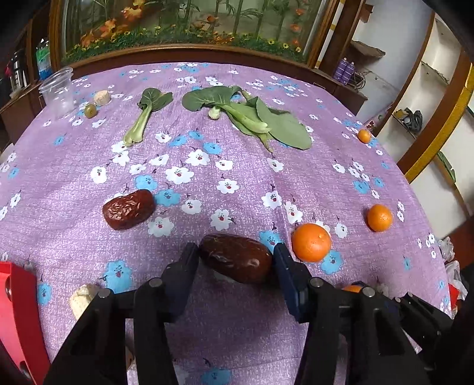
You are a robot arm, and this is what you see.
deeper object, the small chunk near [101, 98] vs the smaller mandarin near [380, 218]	small chunk
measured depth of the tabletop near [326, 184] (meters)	0.209
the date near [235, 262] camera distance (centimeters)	10.7
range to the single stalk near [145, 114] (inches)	8.2
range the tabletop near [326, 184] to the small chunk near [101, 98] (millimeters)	378
